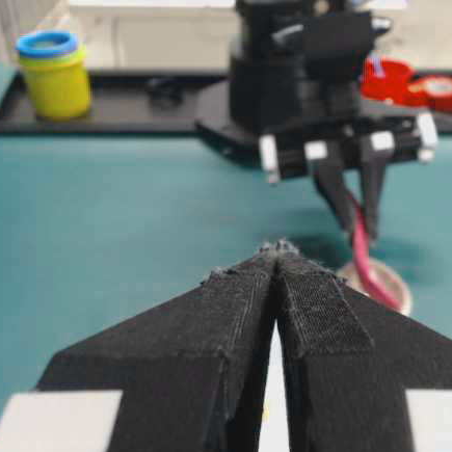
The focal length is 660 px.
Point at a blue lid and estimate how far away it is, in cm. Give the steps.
Position in the image: (29, 50)
Edge pixels: (17, 44), (77, 44)
Apparent span = 77 - 17 = 60 px
True span ~ 6.5 cm
Depth = focal length * true span / apparent span = 660 * 6.5 / 60 = 71.5 cm
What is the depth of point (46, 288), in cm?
53.3
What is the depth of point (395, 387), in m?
0.060
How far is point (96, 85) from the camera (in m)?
0.856
